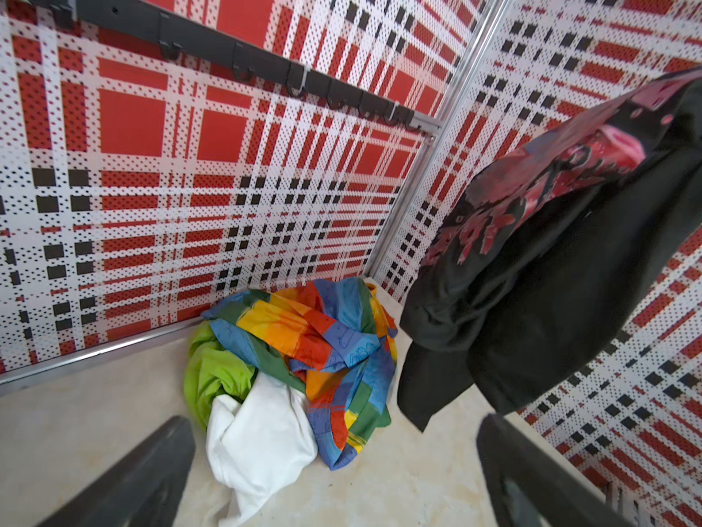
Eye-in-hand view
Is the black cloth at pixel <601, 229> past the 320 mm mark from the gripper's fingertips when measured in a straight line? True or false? False
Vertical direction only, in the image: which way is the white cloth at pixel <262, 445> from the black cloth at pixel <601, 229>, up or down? Down
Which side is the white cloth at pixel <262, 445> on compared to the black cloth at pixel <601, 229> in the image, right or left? Left
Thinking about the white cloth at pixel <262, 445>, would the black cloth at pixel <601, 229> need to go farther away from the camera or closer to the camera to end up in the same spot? Farther
